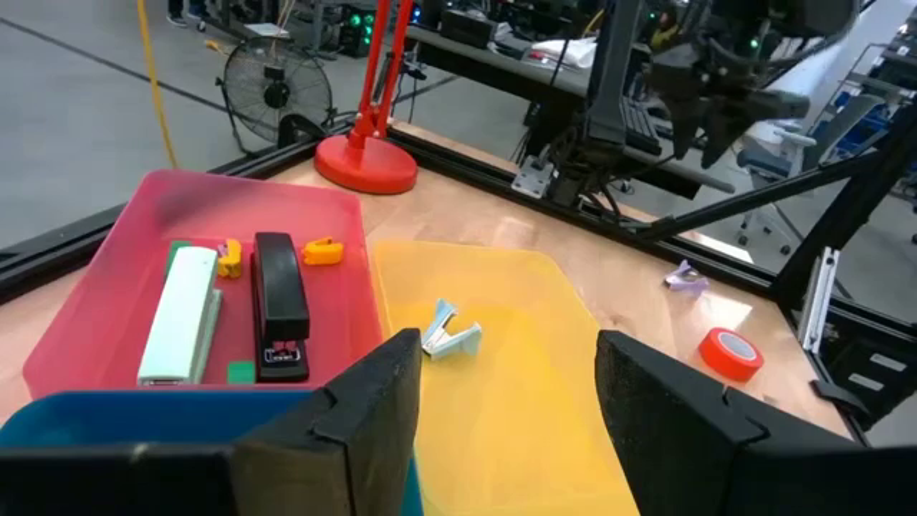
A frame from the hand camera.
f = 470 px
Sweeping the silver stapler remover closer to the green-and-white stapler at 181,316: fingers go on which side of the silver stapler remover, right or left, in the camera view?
right
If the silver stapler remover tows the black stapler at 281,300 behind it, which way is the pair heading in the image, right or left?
right
